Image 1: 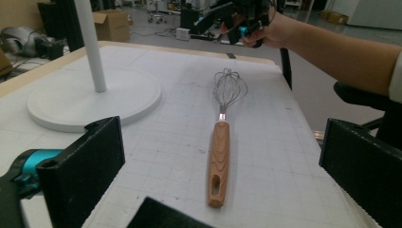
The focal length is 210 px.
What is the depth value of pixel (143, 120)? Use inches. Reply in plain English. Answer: The depth is 12.3 in.
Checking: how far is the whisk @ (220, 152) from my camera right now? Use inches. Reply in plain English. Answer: Maybe 9.5 in.
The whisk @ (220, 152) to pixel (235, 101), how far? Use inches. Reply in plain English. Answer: About 6.4 in.
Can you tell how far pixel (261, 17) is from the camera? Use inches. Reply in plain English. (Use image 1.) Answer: Pixel (261, 17) sits about 13.6 in away.
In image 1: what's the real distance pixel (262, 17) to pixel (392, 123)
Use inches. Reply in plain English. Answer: Around 14.8 in, point to point.
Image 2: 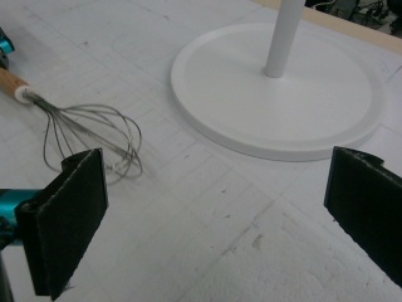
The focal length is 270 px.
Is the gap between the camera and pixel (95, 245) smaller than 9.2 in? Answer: yes
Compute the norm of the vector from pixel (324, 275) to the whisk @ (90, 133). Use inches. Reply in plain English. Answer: approx 7.9 in
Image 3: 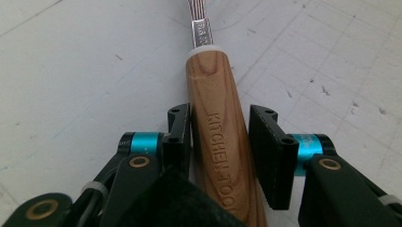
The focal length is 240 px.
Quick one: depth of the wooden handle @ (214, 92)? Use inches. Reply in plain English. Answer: Roughly 3.5 in.
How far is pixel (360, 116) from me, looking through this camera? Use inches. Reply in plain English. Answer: 4.9 in from the camera.
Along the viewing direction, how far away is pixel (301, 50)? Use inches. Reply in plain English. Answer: I'd estimate 5.6 in.
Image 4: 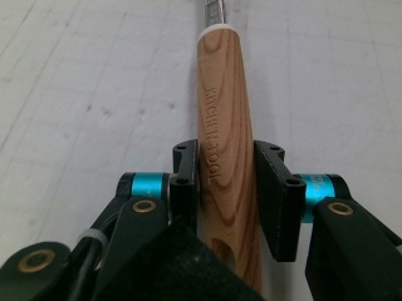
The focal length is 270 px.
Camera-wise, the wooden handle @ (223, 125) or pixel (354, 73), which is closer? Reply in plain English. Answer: The wooden handle @ (223, 125) is closest.
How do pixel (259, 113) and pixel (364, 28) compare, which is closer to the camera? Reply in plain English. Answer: The closer one is pixel (259, 113).
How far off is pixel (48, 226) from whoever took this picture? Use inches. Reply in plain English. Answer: That's 4.1 in.
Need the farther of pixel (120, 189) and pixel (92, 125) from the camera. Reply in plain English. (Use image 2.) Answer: Pixel (92, 125) is deeper.
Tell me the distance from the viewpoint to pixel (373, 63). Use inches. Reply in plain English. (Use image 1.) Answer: About 15.4 in.
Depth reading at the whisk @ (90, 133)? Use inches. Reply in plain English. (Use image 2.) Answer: Looks like 9.1 in.
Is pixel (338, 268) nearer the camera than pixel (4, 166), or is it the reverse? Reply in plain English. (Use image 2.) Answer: Looks like pixel (338, 268).
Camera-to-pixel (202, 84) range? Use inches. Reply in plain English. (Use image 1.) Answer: I'd estimate 17.2 in.
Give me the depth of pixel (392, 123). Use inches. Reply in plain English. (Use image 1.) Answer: 17.5 in, roughly.
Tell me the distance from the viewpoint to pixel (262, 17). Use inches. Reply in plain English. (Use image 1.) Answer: Its depth is about 13.6 in.
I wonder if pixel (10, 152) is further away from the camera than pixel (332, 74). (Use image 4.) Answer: no
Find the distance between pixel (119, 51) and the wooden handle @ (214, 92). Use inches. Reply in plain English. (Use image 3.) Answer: That's roughly 3.0 in.
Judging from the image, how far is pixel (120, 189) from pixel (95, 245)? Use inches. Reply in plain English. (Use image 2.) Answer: Just about 1.7 in.
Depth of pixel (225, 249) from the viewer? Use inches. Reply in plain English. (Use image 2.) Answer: That's 6.7 in.
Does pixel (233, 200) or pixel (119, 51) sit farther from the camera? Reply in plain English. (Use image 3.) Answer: The farther one is pixel (119, 51).
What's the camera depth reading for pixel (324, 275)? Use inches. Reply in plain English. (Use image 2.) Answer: Looks like 6.4 in.
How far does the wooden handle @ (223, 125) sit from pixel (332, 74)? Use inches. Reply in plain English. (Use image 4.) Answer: Just about 3.4 in.
